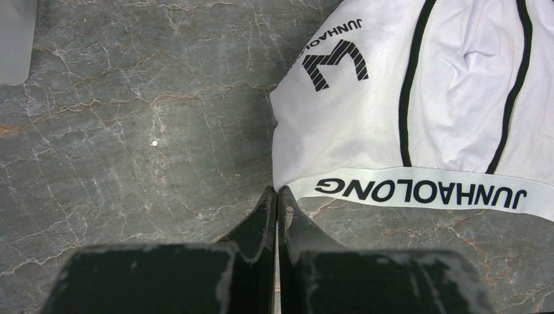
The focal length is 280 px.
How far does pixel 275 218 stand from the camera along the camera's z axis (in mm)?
103

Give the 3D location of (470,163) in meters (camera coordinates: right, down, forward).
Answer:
(0.156, 0.005, 0.231)

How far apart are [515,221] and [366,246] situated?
0.15 metres

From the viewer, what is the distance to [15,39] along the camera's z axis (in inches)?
6.29

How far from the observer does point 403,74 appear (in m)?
0.20

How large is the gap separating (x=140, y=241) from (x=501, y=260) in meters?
0.31

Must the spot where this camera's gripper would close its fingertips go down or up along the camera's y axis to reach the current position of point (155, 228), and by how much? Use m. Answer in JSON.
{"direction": "down", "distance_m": 0.030}

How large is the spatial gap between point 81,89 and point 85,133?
0.03 meters

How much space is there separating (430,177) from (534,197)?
0.11 m

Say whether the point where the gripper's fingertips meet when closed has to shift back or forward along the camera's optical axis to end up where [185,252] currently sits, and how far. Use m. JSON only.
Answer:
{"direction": "back", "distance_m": 0.116}

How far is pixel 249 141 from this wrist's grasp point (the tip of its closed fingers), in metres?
0.06

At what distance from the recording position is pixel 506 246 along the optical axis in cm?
25.9

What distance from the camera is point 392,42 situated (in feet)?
0.61

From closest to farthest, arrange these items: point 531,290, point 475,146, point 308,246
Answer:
point 308,246 → point 475,146 → point 531,290

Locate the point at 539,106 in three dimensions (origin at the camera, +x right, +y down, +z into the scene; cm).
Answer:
(21.6, -4.3, 23.4)

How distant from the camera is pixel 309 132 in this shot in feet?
0.56

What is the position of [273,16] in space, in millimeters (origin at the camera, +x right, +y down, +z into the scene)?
(-5, -94, 187)

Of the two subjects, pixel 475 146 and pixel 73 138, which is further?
pixel 475 146

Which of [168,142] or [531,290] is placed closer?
[168,142]

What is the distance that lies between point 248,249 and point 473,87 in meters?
0.23

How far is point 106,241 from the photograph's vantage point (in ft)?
0.62

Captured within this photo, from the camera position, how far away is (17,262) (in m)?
0.18

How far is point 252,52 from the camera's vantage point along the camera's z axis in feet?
0.62

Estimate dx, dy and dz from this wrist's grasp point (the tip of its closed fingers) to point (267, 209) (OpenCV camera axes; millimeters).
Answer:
(-3, 1, -42)

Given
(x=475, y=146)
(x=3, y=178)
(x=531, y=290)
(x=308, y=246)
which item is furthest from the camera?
(x=531, y=290)

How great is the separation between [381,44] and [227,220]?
6.23 inches

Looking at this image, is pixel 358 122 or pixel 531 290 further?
pixel 531 290
